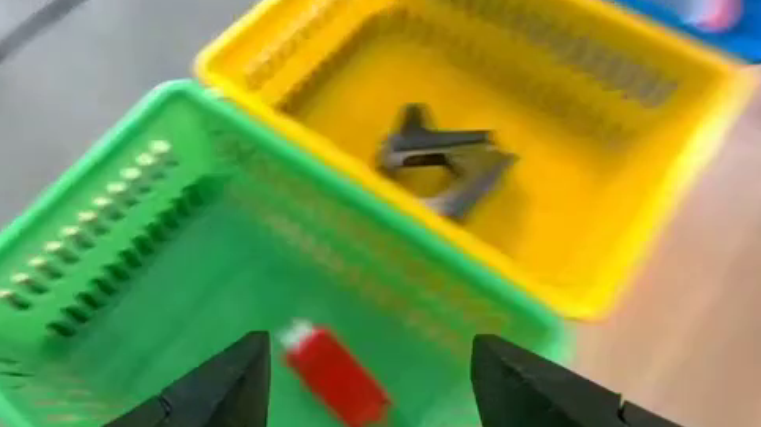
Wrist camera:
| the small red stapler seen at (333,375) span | 1.8 inches |
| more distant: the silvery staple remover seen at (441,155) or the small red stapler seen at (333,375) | the silvery staple remover |
